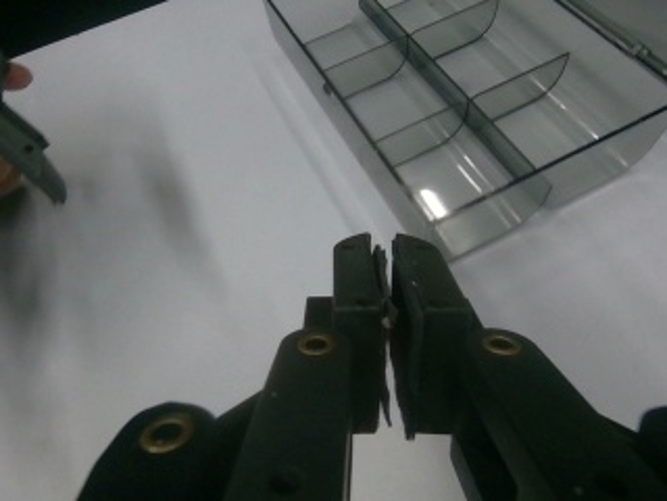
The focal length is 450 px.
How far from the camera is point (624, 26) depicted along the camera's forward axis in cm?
26.5

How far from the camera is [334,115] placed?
0.779 feet

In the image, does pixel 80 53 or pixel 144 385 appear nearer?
pixel 144 385

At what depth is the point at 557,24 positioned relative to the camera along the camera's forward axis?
0.23 metres

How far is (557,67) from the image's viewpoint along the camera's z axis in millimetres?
230

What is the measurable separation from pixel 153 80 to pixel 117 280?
14.4 centimetres

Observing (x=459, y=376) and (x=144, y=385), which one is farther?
(x=144, y=385)

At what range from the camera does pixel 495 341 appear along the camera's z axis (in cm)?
7.3

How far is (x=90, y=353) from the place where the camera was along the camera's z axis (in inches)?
8.21

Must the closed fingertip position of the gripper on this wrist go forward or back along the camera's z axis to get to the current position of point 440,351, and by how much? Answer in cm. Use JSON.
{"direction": "back", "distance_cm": 3.7}

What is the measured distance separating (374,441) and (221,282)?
0.10 meters

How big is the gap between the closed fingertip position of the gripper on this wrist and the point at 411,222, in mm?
90

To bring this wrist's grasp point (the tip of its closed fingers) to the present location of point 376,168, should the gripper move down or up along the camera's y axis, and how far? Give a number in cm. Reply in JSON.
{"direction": "up", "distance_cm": 4.4}

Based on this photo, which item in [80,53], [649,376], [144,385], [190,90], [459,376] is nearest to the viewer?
[459,376]

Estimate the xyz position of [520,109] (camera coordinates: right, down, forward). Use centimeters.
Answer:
(10.0, -7.5, 24.1)

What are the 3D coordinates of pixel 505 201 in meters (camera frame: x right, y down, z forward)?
(0.069, -0.020, 0.180)

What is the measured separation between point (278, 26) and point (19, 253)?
0.19 m

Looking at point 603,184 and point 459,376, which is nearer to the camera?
point 459,376

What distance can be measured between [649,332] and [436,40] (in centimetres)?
18.6

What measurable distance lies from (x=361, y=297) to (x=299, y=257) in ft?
0.46

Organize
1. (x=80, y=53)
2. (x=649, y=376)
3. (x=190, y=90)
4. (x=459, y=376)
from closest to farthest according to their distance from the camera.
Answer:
(x=459, y=376)
(x=649, y=376)
(x=190, y=90)
(x=80, y=53)

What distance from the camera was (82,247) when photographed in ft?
0.78

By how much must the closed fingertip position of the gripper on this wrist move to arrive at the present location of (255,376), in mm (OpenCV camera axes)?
(-43, 48, 82)

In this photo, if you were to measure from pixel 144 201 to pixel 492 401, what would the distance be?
22.9cm

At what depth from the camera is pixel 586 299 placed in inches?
7.57

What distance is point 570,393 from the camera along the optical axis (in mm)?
60

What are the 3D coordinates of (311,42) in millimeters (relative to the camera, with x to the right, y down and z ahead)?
(-14, -133, 289)
